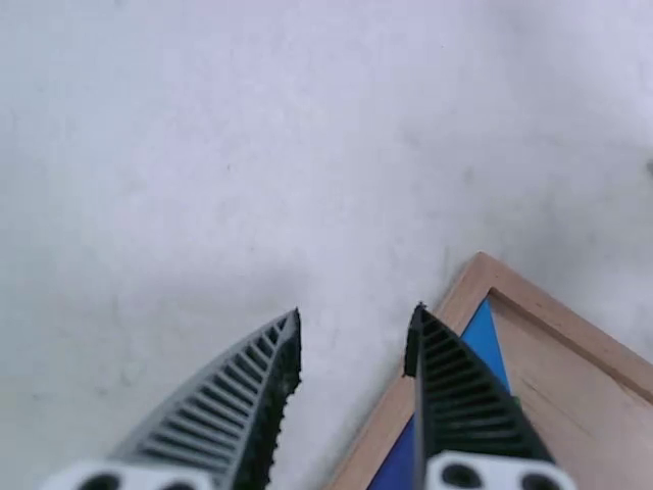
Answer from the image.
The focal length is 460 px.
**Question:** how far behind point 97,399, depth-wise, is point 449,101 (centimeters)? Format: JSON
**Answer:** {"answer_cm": 2.3}

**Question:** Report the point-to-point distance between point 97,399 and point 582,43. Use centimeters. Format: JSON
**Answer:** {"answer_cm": 21.4}

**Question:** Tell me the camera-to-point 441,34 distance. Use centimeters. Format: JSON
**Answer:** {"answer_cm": 17.4}

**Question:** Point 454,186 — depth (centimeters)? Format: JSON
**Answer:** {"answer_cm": 16.6}

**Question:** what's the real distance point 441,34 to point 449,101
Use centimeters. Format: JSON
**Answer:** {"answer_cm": 2.6}

